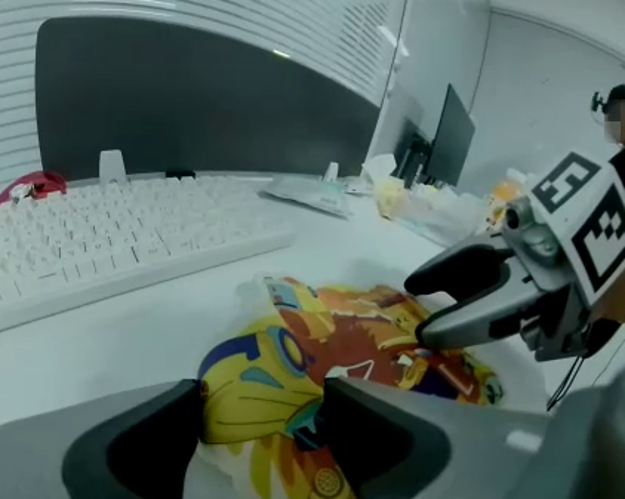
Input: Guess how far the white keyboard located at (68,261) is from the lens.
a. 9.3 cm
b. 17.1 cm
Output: a. 9.3 cm
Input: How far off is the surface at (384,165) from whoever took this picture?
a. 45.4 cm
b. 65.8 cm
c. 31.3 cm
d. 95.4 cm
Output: b. 65.8 cm
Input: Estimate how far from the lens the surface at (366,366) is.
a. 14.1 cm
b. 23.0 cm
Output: a. 14.1 cm
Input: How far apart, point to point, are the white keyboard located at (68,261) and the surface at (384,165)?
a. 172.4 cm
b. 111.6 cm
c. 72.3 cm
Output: c. 72.3 cm
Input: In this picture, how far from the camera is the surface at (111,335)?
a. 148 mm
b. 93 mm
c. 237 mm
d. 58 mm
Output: b. 93 mm
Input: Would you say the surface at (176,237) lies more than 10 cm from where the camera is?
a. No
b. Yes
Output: b. Yes
